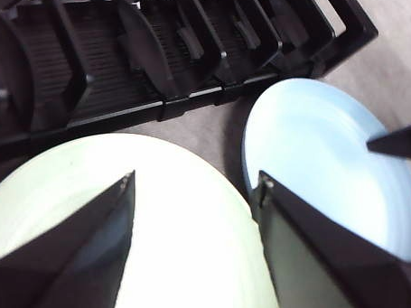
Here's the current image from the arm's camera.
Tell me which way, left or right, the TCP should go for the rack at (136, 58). left
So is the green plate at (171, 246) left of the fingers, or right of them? left
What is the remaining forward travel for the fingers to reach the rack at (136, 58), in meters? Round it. 0.22 m
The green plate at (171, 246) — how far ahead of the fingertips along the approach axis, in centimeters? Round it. 13 cm
